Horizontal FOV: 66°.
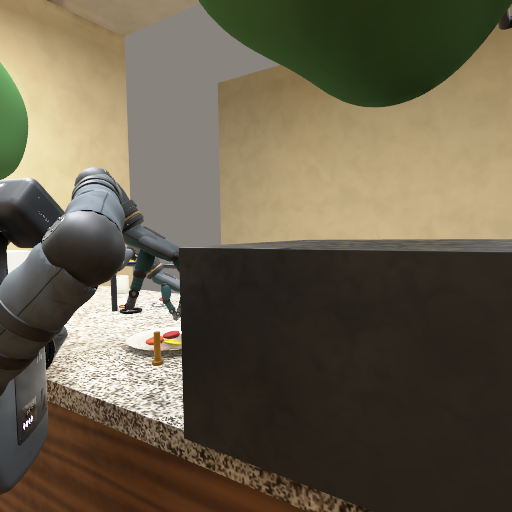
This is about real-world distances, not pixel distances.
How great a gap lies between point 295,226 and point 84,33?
4.36 m

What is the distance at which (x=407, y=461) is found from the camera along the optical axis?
1.401 feet

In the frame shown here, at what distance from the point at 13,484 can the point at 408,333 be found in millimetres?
572

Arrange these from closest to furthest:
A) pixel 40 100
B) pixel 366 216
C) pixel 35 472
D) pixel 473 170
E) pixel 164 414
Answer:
pixel 164 414 < pixel 35 472 < pixel 40 100 < pixel 473 170 < pixel 366 216

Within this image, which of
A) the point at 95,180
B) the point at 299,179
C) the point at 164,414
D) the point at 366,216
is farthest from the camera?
the point at 299,179

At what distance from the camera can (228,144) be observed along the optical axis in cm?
801.0

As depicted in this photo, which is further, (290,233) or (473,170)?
(290,233)

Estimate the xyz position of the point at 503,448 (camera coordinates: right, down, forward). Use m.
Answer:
(0.234, 0.182, 0.375)

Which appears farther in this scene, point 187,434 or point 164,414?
point 164,414

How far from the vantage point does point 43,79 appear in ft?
16.25

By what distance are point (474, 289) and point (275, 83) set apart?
7645 mm

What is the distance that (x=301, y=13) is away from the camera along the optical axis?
533mm

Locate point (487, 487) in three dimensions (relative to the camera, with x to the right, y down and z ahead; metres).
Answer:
(0.224, 0.224, 0.385)

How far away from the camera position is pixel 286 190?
7321 mm

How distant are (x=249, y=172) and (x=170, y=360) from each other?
7.02 m

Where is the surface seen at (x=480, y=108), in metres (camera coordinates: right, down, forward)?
(3.117, -2.048, 5.513)

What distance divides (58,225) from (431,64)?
56.6cm

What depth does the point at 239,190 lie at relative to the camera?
25.996ft

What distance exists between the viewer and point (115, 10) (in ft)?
17.11

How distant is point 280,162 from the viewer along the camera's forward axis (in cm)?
735.7

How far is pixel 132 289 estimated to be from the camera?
67.2 centimetres

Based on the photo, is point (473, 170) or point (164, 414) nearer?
point (164, 414)

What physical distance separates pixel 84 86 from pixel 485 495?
243.50 inches
